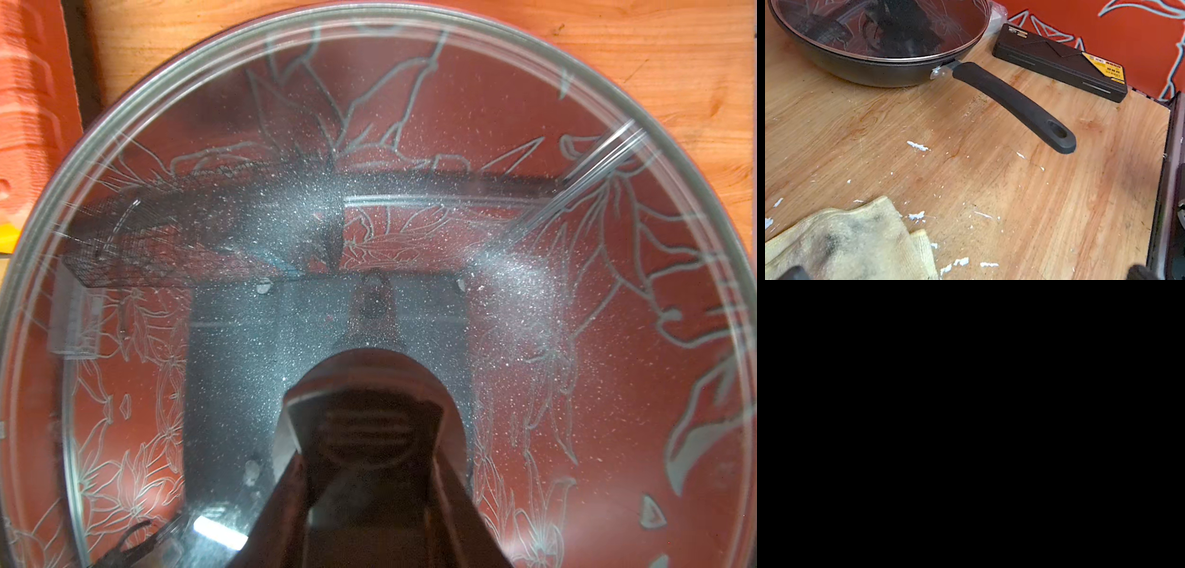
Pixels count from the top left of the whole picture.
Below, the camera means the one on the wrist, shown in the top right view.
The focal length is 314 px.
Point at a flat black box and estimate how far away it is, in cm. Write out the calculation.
Pixel: (1056, 61)
Opposite edges: (997, 38), (1127, 87)
Apparent size = √((1127 - 997)² + (87 - 38)²) = 139 px
True size ≈ 24.9 cm
Distance from the camera = focal length × true size / apparent size = 314 × 24.9 / 139 = 56.2 cm
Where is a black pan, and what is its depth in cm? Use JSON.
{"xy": [882, 72], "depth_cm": 39.4}
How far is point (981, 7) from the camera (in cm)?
51.3
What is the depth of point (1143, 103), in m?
0.586
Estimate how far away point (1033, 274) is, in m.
0.323
